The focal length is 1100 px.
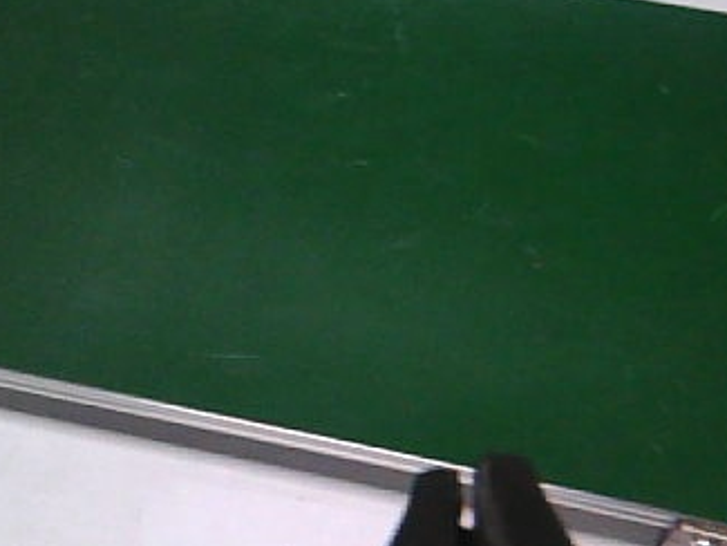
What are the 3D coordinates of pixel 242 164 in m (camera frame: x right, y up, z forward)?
(-0.035, 0.032, 0.324)

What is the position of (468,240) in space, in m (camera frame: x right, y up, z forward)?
(0.029, 0.009, 0.306)

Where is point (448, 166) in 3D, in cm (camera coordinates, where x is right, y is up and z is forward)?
(2.4, 3.0, 31.4)

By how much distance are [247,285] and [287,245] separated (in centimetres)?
1.6

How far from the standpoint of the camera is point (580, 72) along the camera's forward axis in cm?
31.8

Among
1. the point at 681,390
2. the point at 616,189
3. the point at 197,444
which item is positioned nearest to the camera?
the point at 681,390

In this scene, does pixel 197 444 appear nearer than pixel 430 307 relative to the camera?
No

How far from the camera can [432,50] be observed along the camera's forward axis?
12.89 inches

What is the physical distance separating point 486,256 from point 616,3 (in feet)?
0.29

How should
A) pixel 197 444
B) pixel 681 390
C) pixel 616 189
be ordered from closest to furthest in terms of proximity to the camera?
pixel 681 390 → pixel 616 189 → pixel 197 444

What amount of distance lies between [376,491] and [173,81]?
0.466 ft

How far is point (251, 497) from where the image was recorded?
0.36 metres

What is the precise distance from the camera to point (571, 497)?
0.28 meters

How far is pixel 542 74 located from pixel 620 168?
0.123 ft

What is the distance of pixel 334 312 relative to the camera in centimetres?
30.4

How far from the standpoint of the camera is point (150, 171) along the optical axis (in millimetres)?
327

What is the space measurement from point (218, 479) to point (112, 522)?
35mm

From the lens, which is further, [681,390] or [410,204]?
[410,204]

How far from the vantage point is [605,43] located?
1.050 ft

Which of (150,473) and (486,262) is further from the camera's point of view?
(150,473)

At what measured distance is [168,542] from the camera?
14.14 inches

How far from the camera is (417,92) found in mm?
323

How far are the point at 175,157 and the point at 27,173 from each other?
1.70 inches
